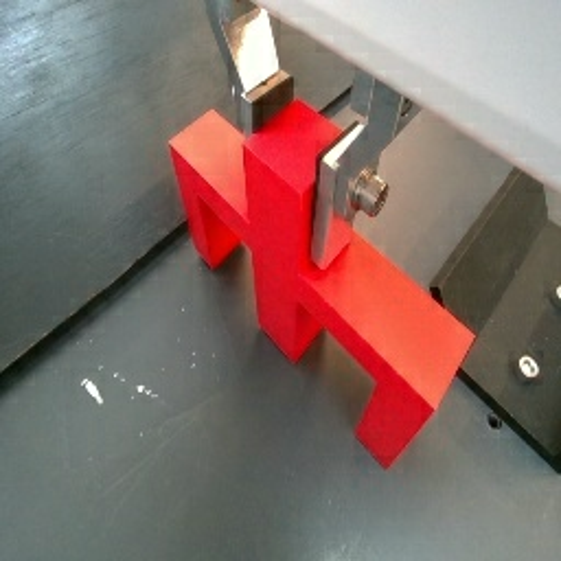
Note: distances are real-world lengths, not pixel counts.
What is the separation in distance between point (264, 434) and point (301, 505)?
3.2 cm

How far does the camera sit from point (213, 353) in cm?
20.4

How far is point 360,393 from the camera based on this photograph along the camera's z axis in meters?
0.190

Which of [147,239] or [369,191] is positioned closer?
[369,191]

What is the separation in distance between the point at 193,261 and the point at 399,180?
0.536 feet

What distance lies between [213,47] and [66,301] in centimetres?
16.5

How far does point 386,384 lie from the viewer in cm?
13.5

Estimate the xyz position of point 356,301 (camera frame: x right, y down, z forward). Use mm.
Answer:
(34, 6, 141)

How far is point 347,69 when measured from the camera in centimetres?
31.2

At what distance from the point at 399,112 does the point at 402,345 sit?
0.063m

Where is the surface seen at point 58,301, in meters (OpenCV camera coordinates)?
(-0.129, 0.008, 0.204)

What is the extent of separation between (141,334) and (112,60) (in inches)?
5.25

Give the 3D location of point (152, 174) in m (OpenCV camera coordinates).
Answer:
(-0.082, -0.055, 0.230)

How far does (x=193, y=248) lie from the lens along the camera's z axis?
241 mm

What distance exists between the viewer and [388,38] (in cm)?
6.6

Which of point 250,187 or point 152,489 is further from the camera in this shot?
point 152,489

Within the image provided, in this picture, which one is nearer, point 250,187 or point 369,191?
point 369,191

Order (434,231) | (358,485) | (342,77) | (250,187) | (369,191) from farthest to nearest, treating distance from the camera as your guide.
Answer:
(342,77), (434,231), (358,485), (250,187), (369,191)

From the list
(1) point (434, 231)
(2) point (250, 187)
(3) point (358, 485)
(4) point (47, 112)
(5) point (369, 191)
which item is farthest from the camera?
(1) point (434, 231)

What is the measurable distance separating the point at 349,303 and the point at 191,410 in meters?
0.101

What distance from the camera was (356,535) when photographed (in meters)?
0.159

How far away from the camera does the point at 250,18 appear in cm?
12.3

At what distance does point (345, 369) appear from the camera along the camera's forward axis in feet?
0.647
